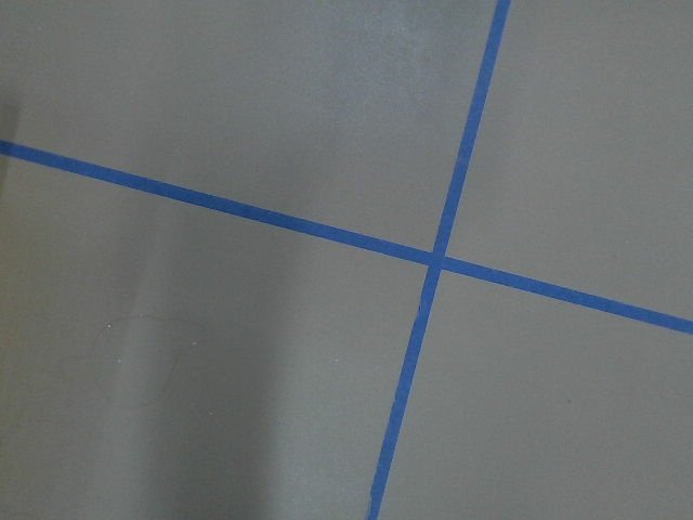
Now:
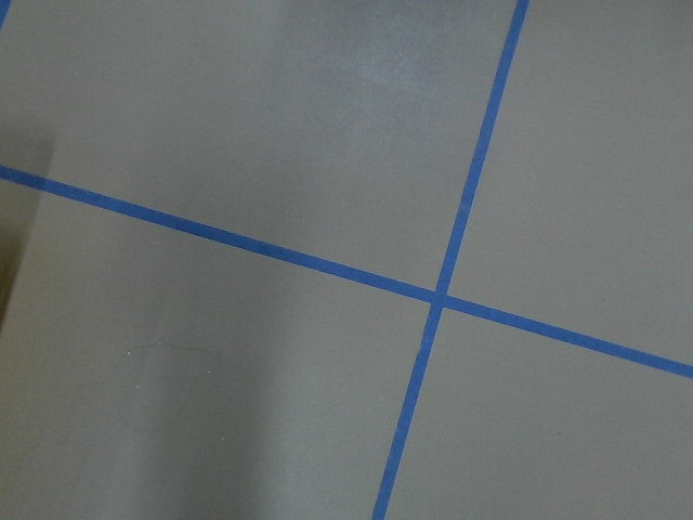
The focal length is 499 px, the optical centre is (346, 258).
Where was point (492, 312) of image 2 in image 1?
[494, 273]
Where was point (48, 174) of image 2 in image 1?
[15, 139]
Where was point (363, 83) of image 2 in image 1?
[349, 29]
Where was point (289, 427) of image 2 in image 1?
[281, 399]
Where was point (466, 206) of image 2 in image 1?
[464, 160]
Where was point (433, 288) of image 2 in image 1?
[431, 250]
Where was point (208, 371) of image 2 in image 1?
[193, 342]
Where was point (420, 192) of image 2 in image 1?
[414, 146]
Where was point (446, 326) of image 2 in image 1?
[445, 289]
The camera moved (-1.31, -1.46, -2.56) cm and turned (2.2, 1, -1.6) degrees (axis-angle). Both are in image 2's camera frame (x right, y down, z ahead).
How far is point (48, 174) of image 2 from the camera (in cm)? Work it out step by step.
In image 1: (15, 139)
Lens distortion: small
Corrected for the turn = (15, 139) rotated by (-2.2, -1, 1.6) degrees = (9, 148)
Shift in x = 9 − 48 = -39 px
Pixels from centre = 9 − 346 = -337 px
Depth = (focal length × move right − pixels from centre × move ahead) / shift = (499 × (-1.31) − (-337) × (-2.56)) / (-39) = (-653.69 − 862.72) / (-39) = -1516.41 / (-39) = 38.9 cm
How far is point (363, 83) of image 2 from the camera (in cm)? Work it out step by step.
In image 1: (349, 29)
Lens distortion: small
Corrected for the turn = (349, 29) rotated by (-2.2, -1, 1.6) degrees = (346, 52)
Shift in y = 52 − 83 = -31 px
Pixels from centre = 52 − 258 = -206 px
Depth = (focal length × move down − pixels from centre × move ahead) / shift = (499 × (-1.46) − (-206) × (-2.56)) / (-31) = (-728.54 − 527.36) / (-31) = -1255.9 / (-31) = 40.5 cm
